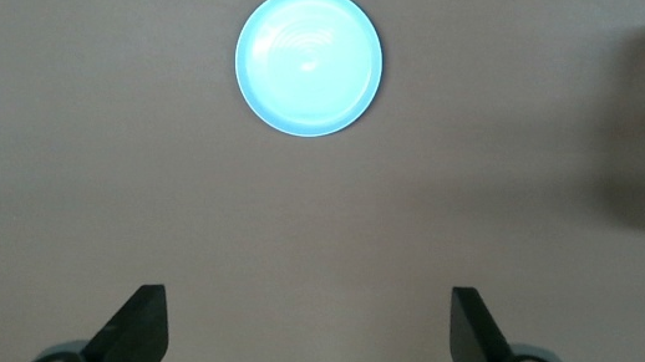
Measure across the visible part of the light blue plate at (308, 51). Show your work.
Physical size ≈ 18.4 cm
Opposite edges: (235, 62), (381, 62)
Size in the image = 381 − 235 = 146 px
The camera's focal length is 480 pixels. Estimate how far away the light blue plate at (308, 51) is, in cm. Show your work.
Depth = focal length × physical size / size in the image = 480 × 18.4 / 146 = 60.5 cm
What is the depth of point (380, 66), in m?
0.603
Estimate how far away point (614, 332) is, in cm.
63.7
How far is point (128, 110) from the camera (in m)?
0.652
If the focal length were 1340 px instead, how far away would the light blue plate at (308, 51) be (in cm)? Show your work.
Depth = focal length × physical size / size in the image = 1340 × 18.4 / 146 = 168.9 cm
